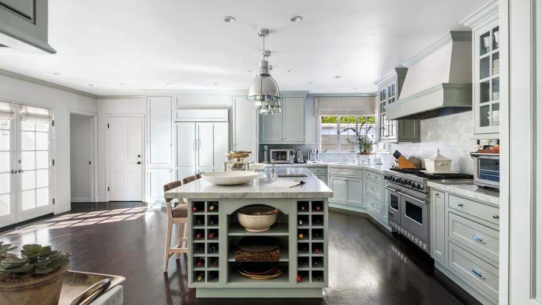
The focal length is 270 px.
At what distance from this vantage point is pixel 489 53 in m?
2.40

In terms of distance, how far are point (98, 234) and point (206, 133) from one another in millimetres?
2630

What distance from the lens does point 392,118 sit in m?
4.02

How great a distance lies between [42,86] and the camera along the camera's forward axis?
4.93m

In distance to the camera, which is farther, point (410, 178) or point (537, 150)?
point (410, 178)

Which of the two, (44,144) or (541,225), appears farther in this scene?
(44,144)

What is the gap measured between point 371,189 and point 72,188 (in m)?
6.62

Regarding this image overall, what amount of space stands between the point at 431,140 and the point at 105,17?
433cm

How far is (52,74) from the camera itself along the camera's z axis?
179 inches

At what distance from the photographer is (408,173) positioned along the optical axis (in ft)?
11.2

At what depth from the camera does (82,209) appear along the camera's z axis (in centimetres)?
561

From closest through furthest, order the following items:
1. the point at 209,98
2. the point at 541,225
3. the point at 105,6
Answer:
the point at 541,225 < the point at 105,6 < the point at 209,98

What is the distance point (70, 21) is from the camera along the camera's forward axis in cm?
268

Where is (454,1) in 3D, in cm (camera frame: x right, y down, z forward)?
(156, -128, 229)

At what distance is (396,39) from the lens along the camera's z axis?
10.3ft

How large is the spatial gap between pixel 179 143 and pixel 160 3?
3705 millimetres

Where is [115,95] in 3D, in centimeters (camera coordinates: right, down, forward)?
(-359, -132, 626)

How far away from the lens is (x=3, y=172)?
434 centimetres

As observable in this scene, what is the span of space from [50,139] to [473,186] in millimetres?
6587

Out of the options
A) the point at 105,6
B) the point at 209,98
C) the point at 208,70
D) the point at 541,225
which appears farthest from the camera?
the point at 209,98

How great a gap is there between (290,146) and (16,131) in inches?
199

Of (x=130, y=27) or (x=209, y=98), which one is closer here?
(x=130, y=27)

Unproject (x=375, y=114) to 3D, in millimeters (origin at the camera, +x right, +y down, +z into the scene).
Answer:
(2385, -879, 6199)
